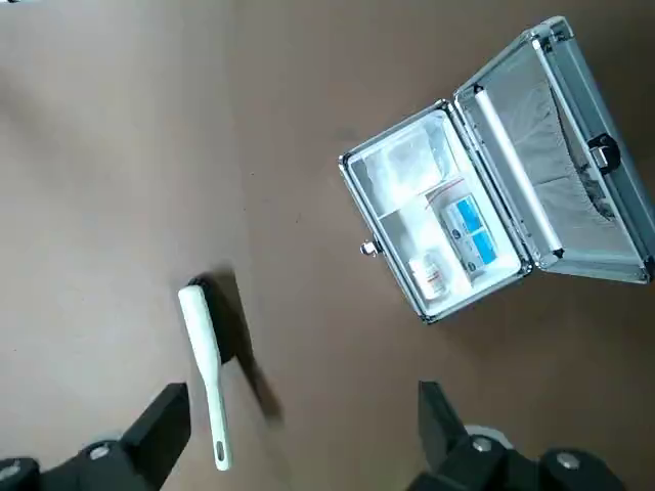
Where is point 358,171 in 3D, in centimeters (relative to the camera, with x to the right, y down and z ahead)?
(3.8, -9.8, 51.2)

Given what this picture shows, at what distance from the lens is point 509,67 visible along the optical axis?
0.402 m

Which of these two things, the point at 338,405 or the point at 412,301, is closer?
the point at 412,301

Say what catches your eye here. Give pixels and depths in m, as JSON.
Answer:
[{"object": "brush", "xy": [208, 373], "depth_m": 0.603}]

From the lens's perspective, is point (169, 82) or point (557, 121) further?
point (169, 82)

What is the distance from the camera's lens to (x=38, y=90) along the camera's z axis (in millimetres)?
617

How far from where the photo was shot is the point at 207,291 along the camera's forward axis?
0.641 metres

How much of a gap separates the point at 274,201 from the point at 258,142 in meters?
0.094

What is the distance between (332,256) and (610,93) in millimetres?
484

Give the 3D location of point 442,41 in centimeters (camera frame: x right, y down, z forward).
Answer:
(17.1, -30.9, 59.1)

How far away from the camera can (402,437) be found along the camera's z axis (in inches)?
25.76

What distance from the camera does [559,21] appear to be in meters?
0.334

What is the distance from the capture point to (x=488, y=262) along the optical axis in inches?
21.04

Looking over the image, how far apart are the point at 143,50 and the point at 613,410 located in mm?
939

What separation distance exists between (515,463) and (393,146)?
44.7 centimetres

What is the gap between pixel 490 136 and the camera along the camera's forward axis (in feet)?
1.628

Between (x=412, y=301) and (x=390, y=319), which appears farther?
(x=390, y=319)

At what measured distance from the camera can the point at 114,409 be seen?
0.669 meters
